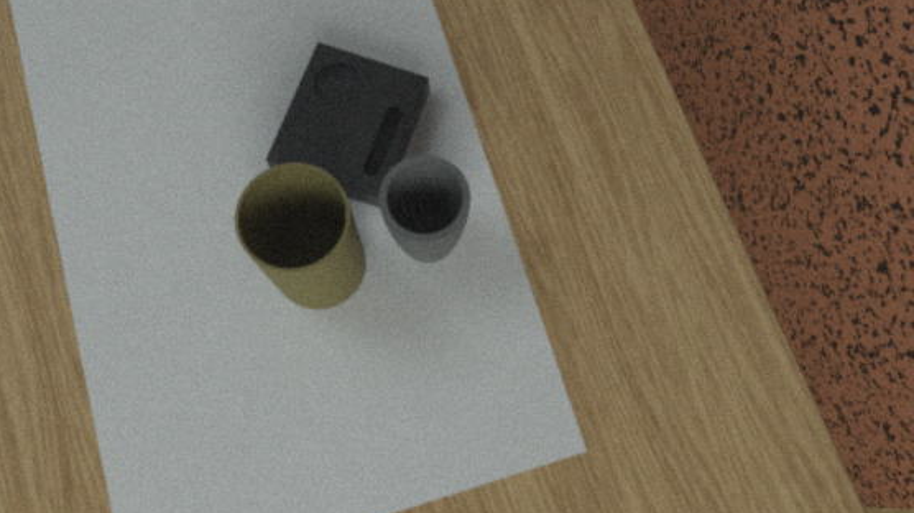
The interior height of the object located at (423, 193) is 0.066 m.
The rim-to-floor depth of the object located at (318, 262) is 0.089 m.
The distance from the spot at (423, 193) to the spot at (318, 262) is 0.102 m.
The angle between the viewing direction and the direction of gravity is 16°.
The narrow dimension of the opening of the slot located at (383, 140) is 0.011 m.
